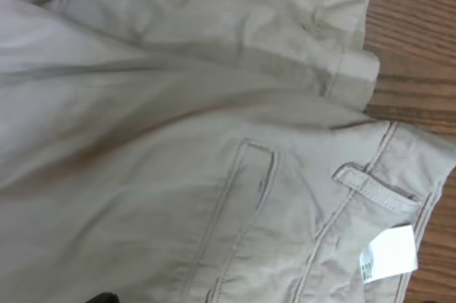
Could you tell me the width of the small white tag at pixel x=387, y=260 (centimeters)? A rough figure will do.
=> It measures about 4 centimeters.
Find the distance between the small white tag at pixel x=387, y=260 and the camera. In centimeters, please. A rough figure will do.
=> I'd say 27 centimeters.
